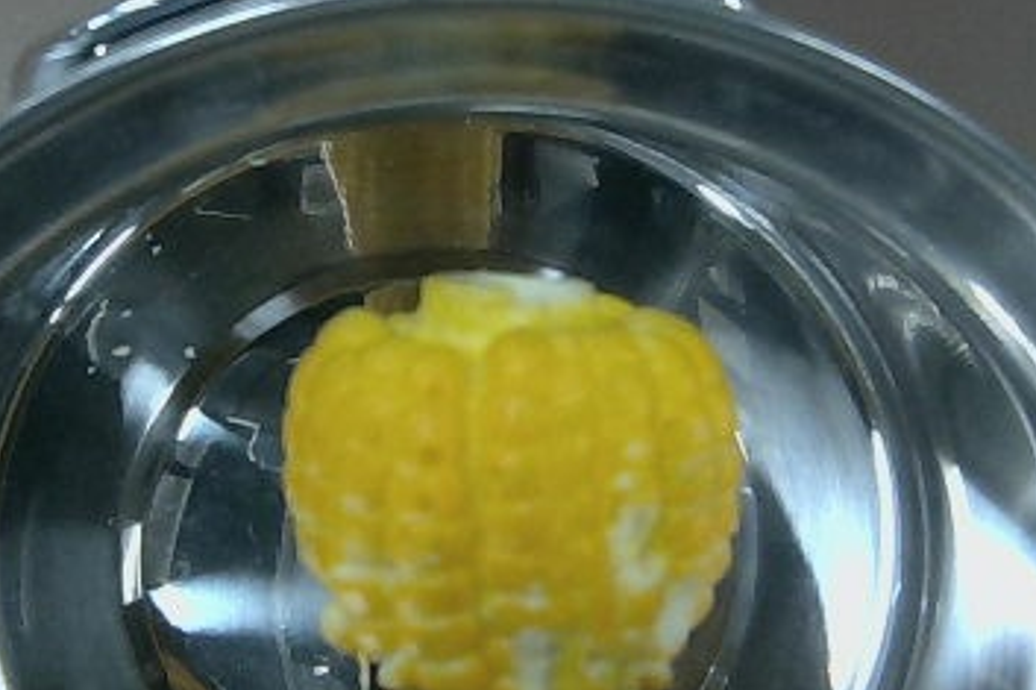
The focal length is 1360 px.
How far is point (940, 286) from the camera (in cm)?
20.1
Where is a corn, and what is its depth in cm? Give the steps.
Position in the image: (515, 474)
Edges: (330, 603), (708, 603)
Size in pixels = 708 - 330 = 378 px
True size ≈ 4.0 cm
Distance from the camera = focal length * true size / size in pixels = 1360 * 4.0 / 378 = 14.4 cm
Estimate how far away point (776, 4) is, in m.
0.309
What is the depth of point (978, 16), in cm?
31.1
